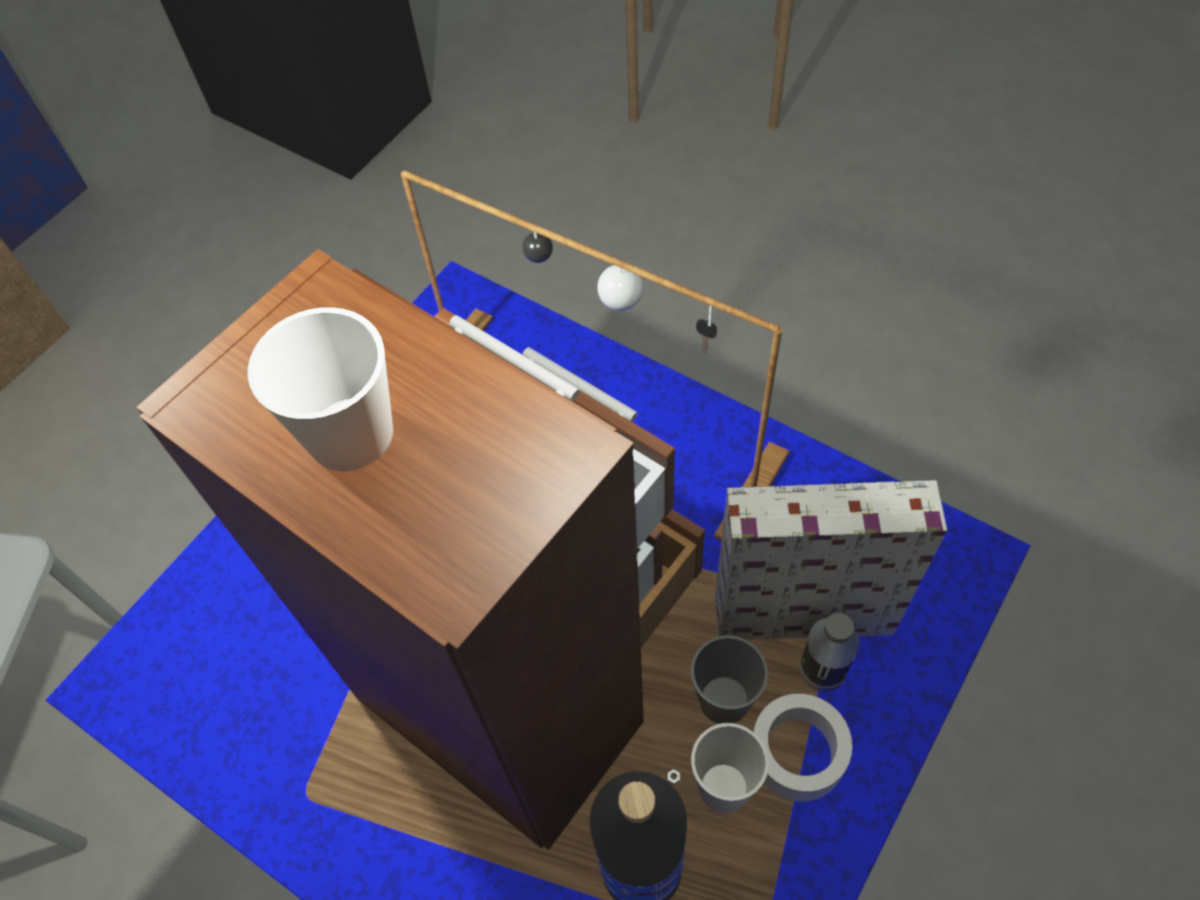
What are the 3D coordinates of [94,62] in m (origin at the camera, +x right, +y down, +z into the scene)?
(-1.506, -1.154, 3.133)

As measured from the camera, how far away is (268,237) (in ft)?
8.957

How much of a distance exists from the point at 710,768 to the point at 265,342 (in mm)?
762

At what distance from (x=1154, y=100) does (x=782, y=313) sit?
1.266 meters

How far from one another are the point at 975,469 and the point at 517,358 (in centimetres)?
170.5

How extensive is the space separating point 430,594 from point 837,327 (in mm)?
1996

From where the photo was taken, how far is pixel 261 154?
2893 mm

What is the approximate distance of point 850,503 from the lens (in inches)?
41.36

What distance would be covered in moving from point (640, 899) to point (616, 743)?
16.8 centimetres

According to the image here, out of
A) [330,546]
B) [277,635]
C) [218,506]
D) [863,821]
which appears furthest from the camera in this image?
[277,635]

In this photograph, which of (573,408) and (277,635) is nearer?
(573,408)

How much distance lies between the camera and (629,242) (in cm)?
266.3

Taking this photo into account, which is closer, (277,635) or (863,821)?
(863,821)

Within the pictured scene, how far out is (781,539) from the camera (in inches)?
41.02

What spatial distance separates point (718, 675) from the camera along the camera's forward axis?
4.071 feet

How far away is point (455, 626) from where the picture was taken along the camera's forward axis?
25.09 inches

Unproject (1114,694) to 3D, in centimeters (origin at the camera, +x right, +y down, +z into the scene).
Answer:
(98.2, 46.7, 200.8)

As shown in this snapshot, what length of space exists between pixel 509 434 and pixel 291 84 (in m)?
2.232

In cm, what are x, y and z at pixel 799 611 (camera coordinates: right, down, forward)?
(22.8, 18.4, 120.0)

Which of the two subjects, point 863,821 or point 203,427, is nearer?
point 203,427

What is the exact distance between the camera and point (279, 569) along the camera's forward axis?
850 millimetres

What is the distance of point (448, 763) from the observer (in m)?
1.123

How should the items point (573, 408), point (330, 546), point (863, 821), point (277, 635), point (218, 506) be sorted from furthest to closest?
point (277, 635) > point (863, 821) > point (218, 506) > point (573, 408) > point (330, 546)
